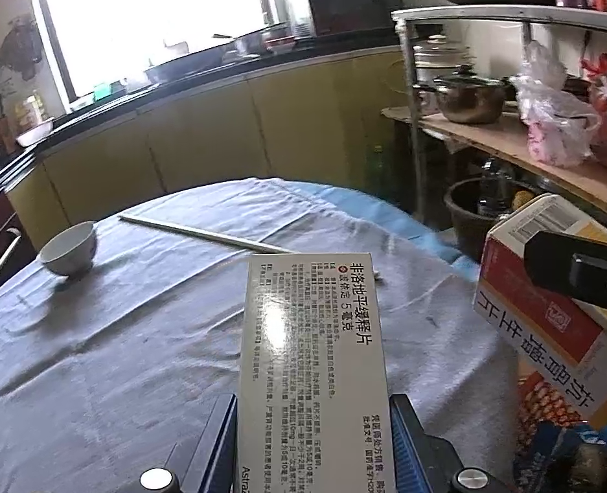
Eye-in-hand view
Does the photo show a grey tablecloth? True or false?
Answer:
true
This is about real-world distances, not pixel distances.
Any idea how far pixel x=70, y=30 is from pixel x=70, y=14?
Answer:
about 0.3 ft
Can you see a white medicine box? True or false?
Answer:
true
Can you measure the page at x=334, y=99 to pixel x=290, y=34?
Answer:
This image doesn't seem to have a page in it.
